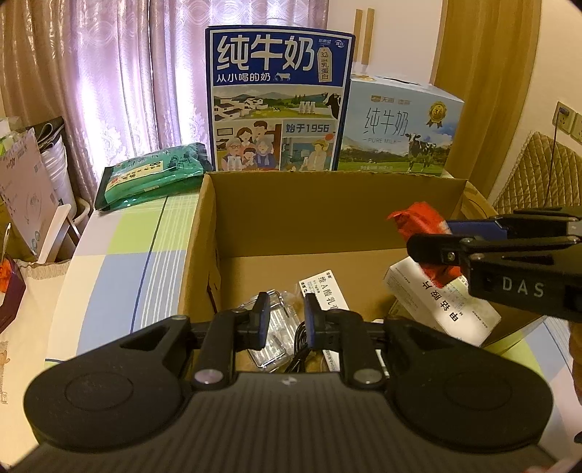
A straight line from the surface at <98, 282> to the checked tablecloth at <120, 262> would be 46 mm long.
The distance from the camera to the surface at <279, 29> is 312 mm.
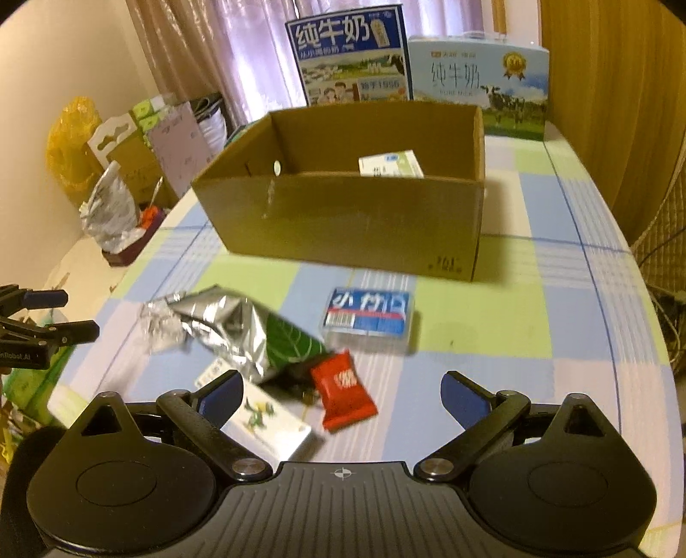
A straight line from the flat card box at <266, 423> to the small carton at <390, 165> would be 315 mm long.
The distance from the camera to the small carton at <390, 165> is 367 mm.
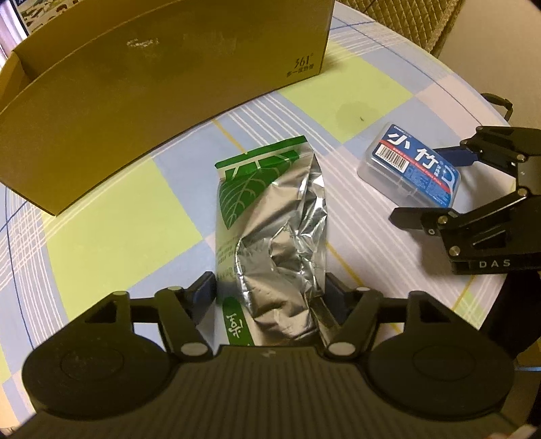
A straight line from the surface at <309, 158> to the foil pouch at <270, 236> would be 56 mm long.
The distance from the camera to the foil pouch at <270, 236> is 129 mm.
